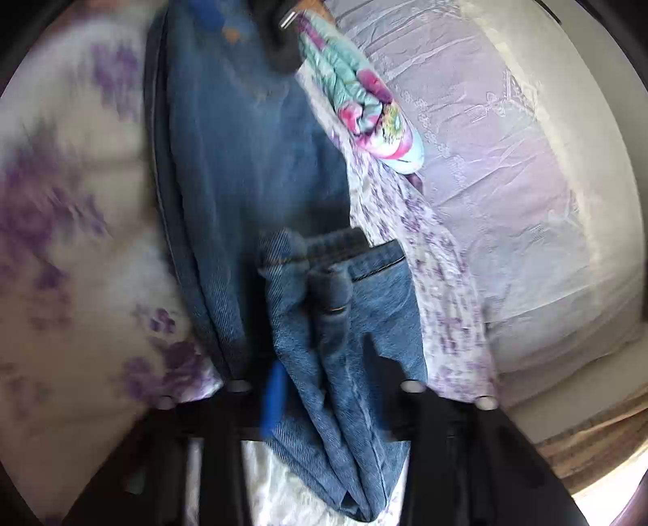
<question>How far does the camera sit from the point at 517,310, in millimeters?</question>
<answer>654</answer>
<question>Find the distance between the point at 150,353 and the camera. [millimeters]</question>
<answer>77</answer>
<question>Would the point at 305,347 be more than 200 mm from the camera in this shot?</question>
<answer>no</answer>
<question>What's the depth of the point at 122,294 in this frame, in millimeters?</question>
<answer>72</answer>
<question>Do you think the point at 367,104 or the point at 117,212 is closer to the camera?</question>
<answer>point at 117,212</answer>
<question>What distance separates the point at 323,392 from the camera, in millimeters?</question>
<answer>96</answer>
